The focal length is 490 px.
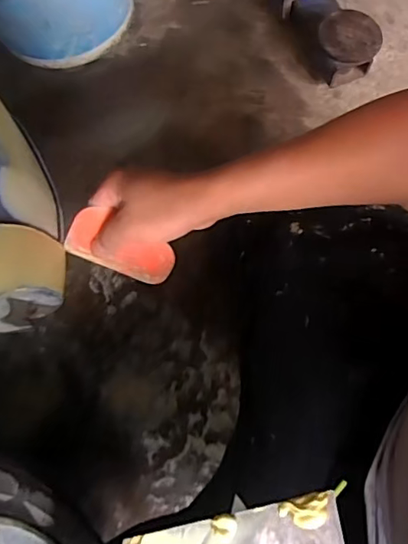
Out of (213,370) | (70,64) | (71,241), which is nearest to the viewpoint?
(71,241)

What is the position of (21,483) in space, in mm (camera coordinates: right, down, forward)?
(-173, 193, 567)

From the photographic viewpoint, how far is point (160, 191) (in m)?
0.409

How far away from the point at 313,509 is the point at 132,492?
526 mm

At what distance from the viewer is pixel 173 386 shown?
779 millimetres

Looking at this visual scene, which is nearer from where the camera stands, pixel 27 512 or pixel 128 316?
pixel 27 512

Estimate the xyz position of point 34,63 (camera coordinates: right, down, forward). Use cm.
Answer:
(-31.1, -38.2, 87.4)

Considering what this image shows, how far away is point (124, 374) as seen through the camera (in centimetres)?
78.1

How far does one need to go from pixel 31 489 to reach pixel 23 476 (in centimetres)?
1.9

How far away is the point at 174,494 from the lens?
0.756 m

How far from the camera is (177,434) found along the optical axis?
0.767 meters

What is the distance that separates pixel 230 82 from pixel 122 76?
19.6 centimetres

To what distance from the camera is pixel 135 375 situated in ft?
2.549

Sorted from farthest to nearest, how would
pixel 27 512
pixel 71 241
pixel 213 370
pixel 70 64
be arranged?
pixel 70 64 > pixel 213 370 > pixel 27 512 > pixel 71 241

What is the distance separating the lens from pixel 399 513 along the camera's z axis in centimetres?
39.9

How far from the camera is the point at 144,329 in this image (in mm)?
821

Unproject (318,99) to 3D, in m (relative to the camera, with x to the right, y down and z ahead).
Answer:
(0.204, -0.307, 0.821)

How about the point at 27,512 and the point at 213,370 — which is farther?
the point at 213,370

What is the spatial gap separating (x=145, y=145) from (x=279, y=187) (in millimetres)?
472

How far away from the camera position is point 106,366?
31.10 inches

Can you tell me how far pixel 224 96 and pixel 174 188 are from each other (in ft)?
1.636

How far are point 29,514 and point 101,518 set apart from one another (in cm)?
21.6
